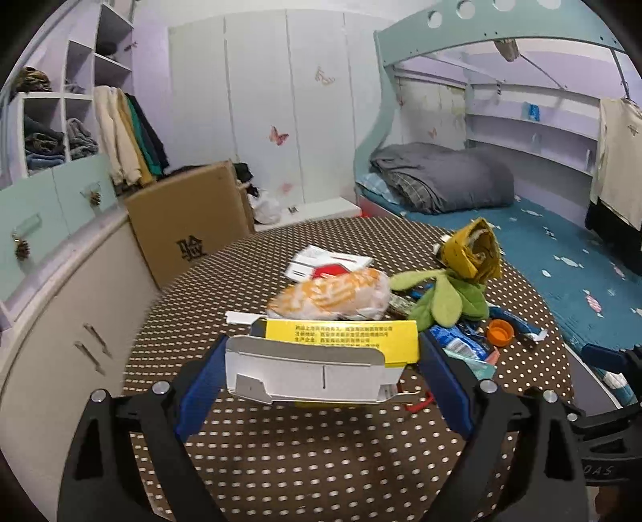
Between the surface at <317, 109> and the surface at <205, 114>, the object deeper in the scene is the surface at <317, 109>.
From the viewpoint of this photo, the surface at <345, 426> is 16.5 centimetres away.
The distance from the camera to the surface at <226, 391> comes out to 19.9 centimetres.
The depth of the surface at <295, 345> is 10.2 centimetres.
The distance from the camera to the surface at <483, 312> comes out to 20.0 centimetres.
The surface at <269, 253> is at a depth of 42.6 centimetres.
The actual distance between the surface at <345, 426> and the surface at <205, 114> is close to 164.3 centimetres.
